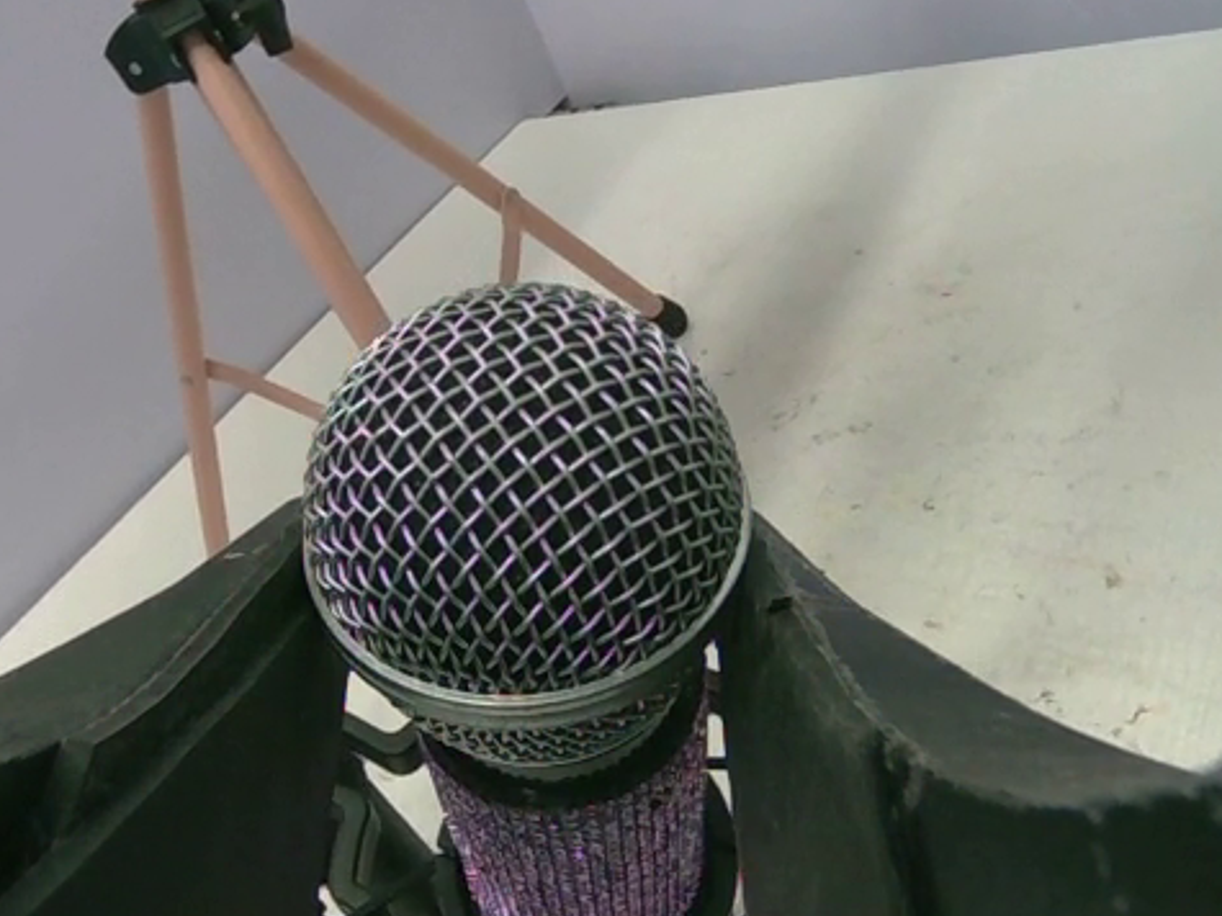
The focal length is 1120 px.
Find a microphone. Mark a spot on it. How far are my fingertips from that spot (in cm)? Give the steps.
Where the fingertips would meet: at (529, 529), depth ~ 14.9 cm
Microphone: at (523, 485), depth ~ 10.7 cm
Forward = object depth - fingertip depth = 10.7 - 14.9 = -4.2 cm
Right of the fingertips ~ 0.1 cm
Down from the fingertips ~ -0.9 cm
Distance = sqrt(forward**2 + right**2 + down**2) = sqrt((-4.2)**2 + 0.1**2 + (-0.9)**2) = 4.3 cm
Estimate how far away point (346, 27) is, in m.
0.862
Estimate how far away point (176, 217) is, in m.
0.473
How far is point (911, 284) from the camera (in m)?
0.584
